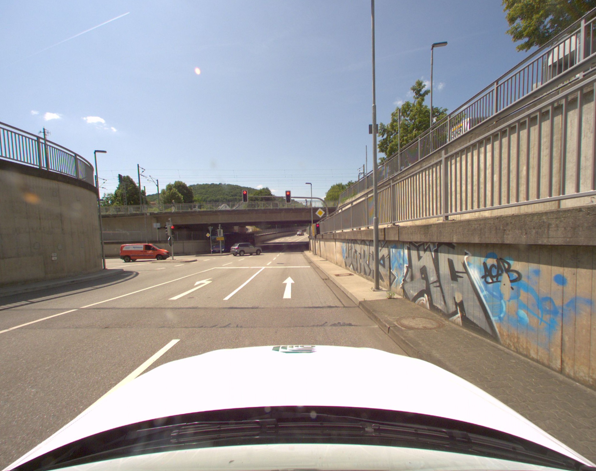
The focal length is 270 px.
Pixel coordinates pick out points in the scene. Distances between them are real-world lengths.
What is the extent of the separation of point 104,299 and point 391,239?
8.14 m

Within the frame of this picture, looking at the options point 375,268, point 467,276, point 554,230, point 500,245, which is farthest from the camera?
point 375,268

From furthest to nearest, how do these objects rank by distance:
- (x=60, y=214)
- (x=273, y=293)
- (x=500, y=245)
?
(x=60, y=214) > (x=273, y=293) > (x=500, y=245)

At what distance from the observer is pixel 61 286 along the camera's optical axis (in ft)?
31.9

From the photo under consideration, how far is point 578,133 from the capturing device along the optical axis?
2578 millimetres

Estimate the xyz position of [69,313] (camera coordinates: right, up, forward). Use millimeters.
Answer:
(-5073, -1712, 5661)

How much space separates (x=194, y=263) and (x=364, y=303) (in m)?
19.0

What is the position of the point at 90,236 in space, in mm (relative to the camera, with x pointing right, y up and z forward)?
(-11071, -67, 13798)

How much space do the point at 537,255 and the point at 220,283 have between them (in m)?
9.45

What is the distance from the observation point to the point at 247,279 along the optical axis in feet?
37.0

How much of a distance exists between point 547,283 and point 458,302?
1.57 m

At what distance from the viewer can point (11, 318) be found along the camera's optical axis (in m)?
5.35

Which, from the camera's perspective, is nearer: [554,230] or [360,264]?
[554,230]

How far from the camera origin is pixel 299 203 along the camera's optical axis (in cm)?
4481

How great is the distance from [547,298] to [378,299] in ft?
12.2

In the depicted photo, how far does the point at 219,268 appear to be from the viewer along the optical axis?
1702 centimetres

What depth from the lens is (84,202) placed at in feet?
43.9

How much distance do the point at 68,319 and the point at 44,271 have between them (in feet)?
24.6

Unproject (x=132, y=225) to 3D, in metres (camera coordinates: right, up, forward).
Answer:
(-24.86, 1.50, 39.09)

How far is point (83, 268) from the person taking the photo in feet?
41.6

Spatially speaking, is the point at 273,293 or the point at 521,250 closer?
the point at 521,250

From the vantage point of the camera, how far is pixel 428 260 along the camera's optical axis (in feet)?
17.1

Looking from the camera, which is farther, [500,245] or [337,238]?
[337,238]
